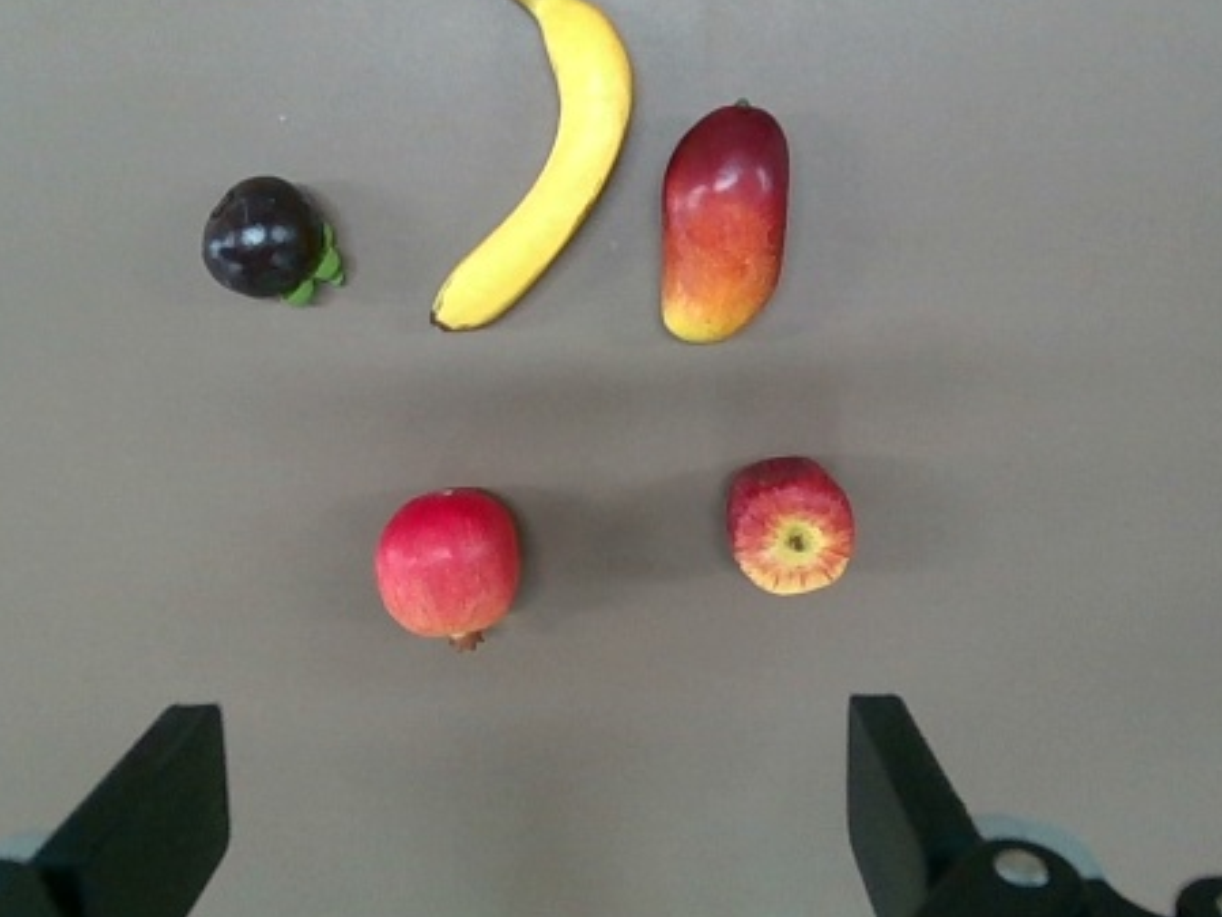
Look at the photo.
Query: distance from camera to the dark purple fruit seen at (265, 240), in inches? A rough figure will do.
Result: 21
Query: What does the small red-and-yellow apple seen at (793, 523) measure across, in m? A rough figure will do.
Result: 0.06
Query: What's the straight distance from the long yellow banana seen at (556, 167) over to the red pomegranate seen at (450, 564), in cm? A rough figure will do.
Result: 21
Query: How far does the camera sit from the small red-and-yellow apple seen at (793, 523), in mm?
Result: 532
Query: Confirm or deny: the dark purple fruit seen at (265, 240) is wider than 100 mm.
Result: no
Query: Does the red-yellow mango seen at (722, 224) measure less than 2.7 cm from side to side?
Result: no
